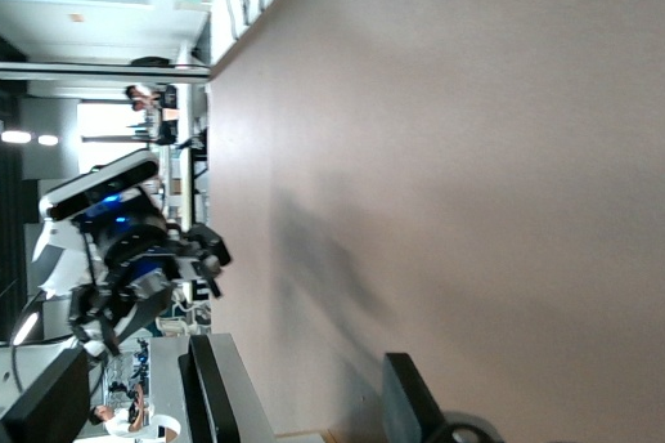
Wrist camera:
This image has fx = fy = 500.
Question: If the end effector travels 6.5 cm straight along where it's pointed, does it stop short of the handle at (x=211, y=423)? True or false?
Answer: true

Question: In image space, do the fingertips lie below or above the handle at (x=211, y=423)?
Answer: above

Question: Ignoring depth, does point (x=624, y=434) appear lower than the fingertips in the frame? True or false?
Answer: true

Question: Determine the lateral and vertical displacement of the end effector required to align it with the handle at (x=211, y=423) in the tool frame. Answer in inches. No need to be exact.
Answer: left 1 in, then down 4 in

